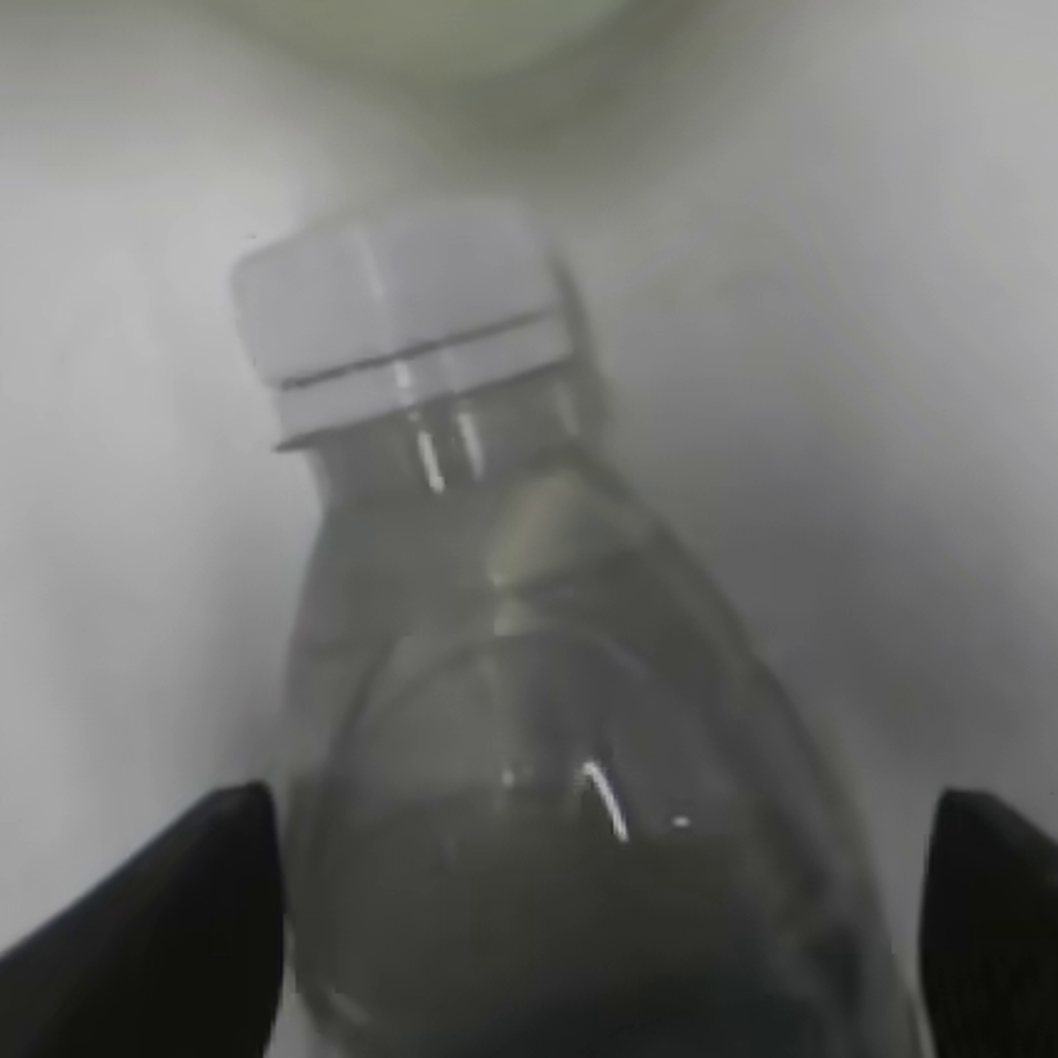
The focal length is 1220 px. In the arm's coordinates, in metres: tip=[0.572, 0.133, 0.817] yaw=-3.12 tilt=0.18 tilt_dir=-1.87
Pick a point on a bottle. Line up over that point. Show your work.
Bottle: pixel (592, 962)
Where the gripper would land: (593, 858)
Error right in the picture ~ 0.000 m
Error up in the picture ~ -0.011 m
Picture right, in the arm's axes = (cos(yaw), sin(yaw)) = (cos(-3.12), sin(-3.12)) = (-1.000, -0.022)
Picture up, in the arm's axes = (-sin(yaw), cos(yaw)) = (0.022, -1.000)
Move = error right * picture right + error up * picture up = 0.000 * (-1.000, -0.022) + (-0.011) * (0.022, -1.000) = (0.000, 0.011) m
Target = tip + move = (0.572, 0.133) + (0.000, 0.011) = (0.572, 0.144) m
Length of the move = sqrt(0.000**2 + 0.011**2) = 0.011 m
Lined up before the move (within 0.02 m)? 0.011 < 0.02, so yes
